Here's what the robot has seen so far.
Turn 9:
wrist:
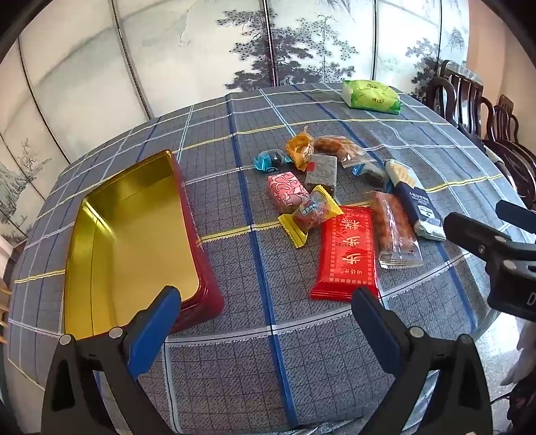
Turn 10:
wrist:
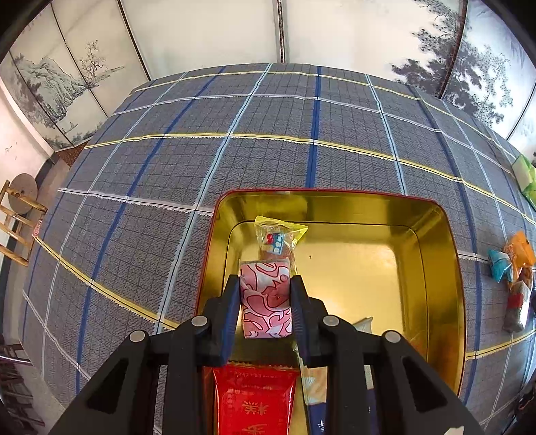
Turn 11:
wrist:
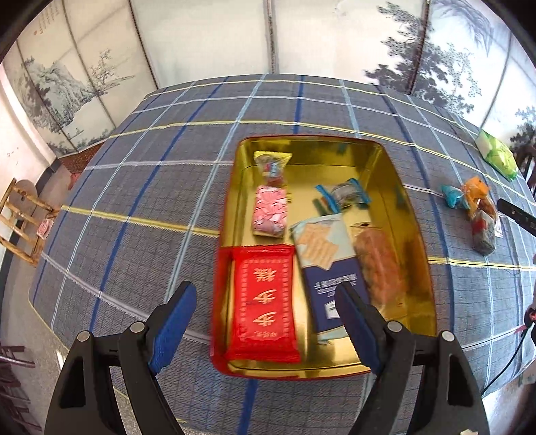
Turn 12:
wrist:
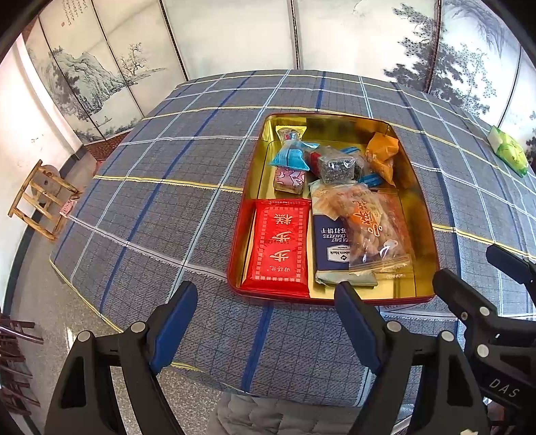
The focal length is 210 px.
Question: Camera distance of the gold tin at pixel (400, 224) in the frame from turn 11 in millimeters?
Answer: 188mm

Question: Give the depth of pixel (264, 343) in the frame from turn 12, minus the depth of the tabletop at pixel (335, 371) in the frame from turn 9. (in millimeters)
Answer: 32mm

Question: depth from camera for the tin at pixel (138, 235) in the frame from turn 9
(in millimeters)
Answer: 255mm

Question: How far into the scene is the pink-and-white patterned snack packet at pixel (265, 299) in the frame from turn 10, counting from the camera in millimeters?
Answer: 110mm

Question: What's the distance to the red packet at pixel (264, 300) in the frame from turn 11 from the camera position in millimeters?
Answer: 167mm

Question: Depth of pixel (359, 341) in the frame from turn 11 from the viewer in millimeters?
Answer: 70mm

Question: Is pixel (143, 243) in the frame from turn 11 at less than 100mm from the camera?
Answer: nope

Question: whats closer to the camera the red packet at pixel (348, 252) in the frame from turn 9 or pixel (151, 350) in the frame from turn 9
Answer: pixel (151, 350) in the frame from turn 9

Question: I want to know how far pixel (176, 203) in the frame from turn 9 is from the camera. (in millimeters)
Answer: 281mm

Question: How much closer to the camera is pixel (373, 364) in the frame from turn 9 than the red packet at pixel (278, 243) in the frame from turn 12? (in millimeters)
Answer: 72mm

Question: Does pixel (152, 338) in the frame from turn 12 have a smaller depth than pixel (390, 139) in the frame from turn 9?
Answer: yep

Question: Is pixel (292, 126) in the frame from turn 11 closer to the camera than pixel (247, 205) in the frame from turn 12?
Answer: nope

